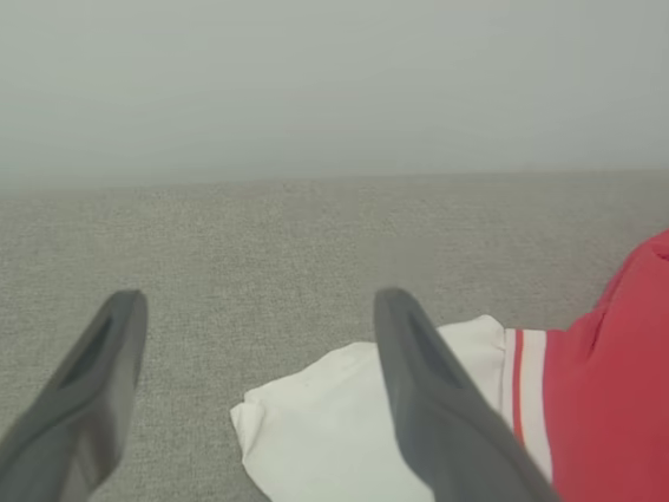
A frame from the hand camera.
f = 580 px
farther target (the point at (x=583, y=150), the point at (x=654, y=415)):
the point at (x=583, y=150)
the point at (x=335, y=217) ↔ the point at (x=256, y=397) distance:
167 mm
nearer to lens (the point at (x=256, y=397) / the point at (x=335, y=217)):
the point at (x=256, y=397)
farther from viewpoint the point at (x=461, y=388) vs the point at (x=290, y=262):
the point at (x=290, y=262)
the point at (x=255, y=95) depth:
533 mm
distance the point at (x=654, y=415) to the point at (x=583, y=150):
468 mm
